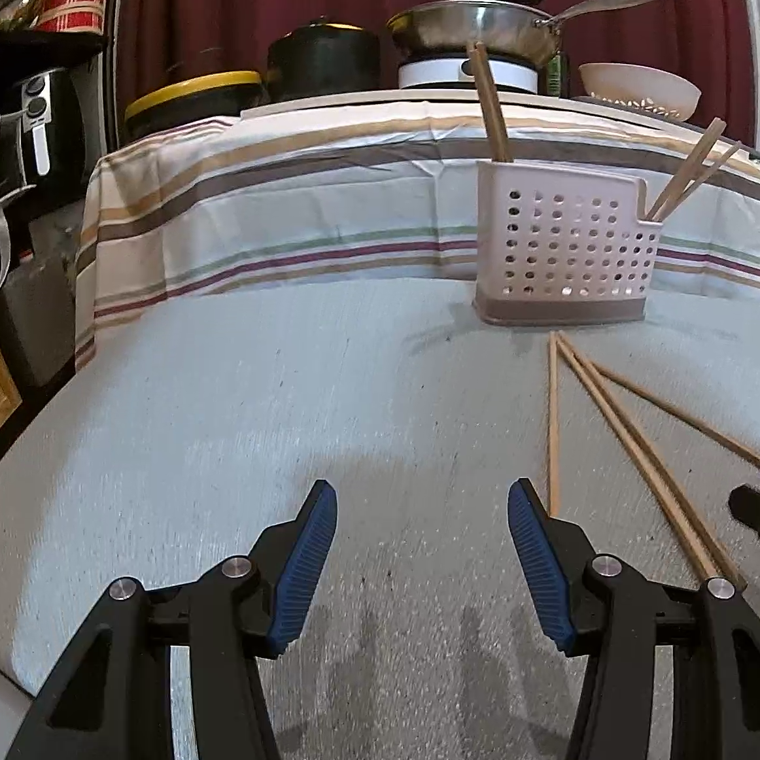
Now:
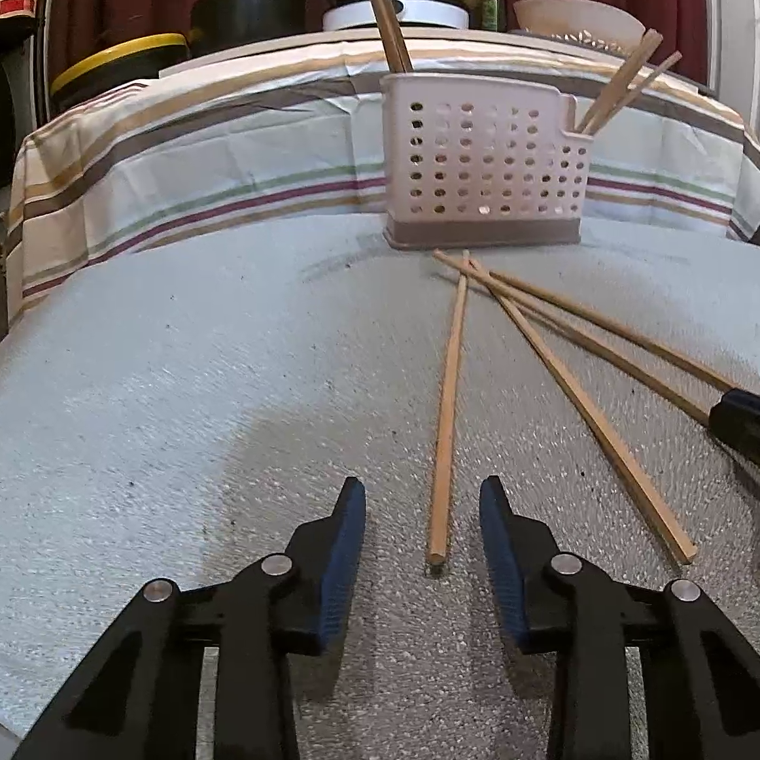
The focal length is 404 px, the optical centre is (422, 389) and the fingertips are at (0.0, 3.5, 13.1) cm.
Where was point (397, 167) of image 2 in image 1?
[493, 249]
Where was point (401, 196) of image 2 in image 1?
[495, 276]
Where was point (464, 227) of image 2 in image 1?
[548, 307]
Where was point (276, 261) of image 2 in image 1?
[379, 326]
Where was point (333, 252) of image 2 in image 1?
[431, 323]
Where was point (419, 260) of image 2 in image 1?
[510, 338]
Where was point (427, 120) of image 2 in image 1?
[523, 208]
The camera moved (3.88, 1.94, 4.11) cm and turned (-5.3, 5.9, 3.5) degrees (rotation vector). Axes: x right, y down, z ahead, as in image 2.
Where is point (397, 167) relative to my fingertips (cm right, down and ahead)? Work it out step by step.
Match in image 1: (493, 249)
Lens distortion: too large to triangulate
Depth ≈ 27.9 cm
Right of the camera ≈ -2.0 cm
Down from the camera ≈ -17.2 cm
From the fingertips = (right, down, depth) - fingertips = (-2.0, -17.2, 27.9) - (0.0, 3.5, 13.1) = (-2.0, -20.7, 14.8) cm
Between the fingers? no
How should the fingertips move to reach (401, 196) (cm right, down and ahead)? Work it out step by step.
Match in image 1: (495, 276)
Lens distortion: too large to triangulate
Depth ≈ 29.4 cm
Right of the camera ≈ -1.7 cm
Down from the camera ≈ -15.3 cm
From the fingertips = (right, down, depth) - fingertips = (-1.7, -15.3, 29.4) - (0.0, 3.5, 13.1) = (-1.7, -18.8, 16.3) cm
Between the fingers? no
